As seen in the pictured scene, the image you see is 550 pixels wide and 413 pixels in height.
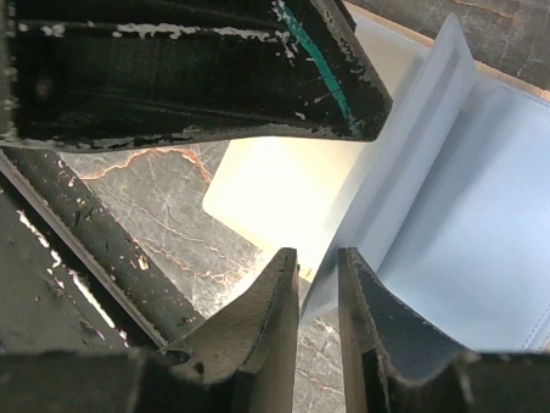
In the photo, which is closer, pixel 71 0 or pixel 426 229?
pixel 71 0

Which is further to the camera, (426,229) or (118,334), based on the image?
(118,334)

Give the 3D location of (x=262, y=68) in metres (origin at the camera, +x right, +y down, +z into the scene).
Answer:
(-0.002, -0.029, 0.109)

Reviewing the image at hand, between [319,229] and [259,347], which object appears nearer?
[259,347]

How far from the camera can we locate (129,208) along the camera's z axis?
25.1cm

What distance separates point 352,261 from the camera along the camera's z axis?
0.127 metres

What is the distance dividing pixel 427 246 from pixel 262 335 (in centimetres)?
11.8

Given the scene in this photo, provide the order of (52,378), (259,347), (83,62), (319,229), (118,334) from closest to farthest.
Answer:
(52,378) → (259,347) → (83,62) → (319,229) → (118,334)

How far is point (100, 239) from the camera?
0.906ft

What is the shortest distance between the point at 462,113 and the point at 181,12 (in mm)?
121

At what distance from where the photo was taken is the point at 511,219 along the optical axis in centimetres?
17.5

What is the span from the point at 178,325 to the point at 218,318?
0.171 m

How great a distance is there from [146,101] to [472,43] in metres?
0.134

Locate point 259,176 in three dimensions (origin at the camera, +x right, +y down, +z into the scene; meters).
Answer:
(-0.006, -0.013, 0.222)

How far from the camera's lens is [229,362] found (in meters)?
0.072

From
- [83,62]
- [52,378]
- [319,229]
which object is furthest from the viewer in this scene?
[319,229]

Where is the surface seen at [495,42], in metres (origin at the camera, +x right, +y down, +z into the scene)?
(0.082, -0.061, 0.186)

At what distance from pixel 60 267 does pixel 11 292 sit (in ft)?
0.106

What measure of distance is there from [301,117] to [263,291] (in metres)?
0.040

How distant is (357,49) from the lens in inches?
4.32

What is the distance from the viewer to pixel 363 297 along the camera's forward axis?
3.97 inches

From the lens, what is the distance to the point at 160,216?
9.61 inches

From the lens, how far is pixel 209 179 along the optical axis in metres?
0.234
